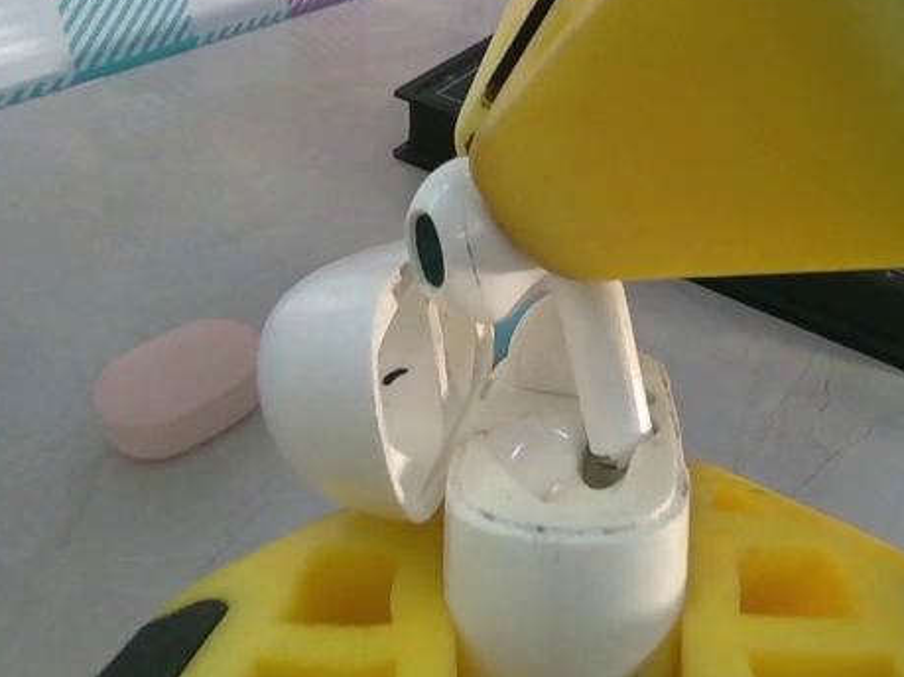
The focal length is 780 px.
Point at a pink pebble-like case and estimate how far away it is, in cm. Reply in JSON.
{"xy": [178, 388], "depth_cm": 27.6}
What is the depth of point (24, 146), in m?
0.418
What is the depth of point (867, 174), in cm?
5.0
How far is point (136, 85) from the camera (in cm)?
48.3
